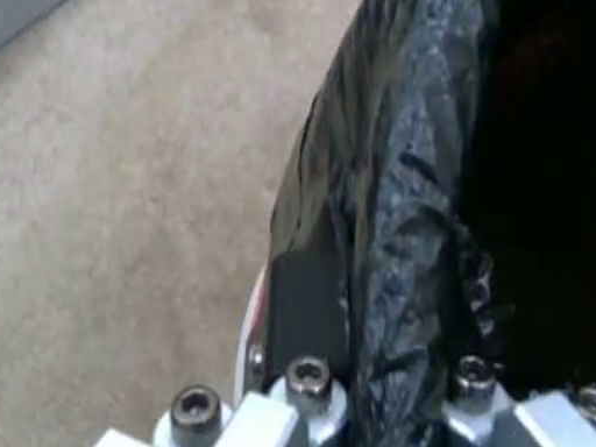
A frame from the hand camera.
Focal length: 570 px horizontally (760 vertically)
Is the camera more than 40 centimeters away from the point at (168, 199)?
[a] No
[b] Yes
[b]
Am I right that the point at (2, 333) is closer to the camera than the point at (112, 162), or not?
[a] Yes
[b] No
[a]
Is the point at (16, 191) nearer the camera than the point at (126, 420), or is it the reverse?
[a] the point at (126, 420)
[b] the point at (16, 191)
[a]
